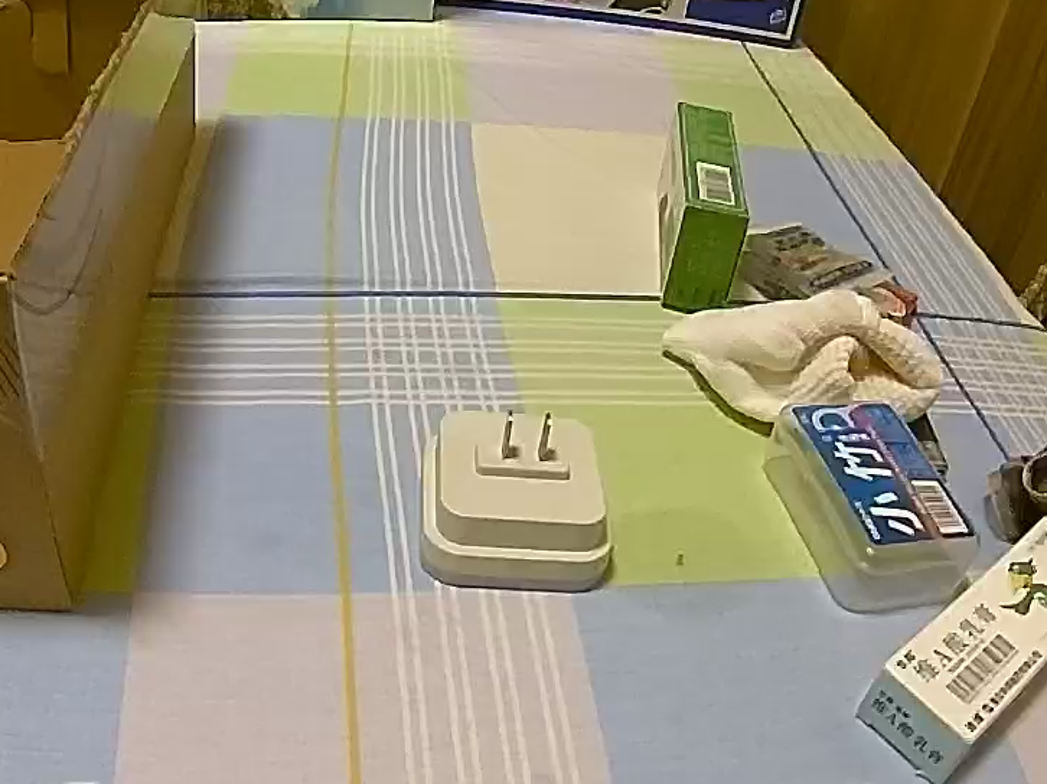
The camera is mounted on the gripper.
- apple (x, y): Apple not found
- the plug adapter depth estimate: 13.9 inches
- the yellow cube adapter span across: Not in view
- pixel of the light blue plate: No light blue plate visible
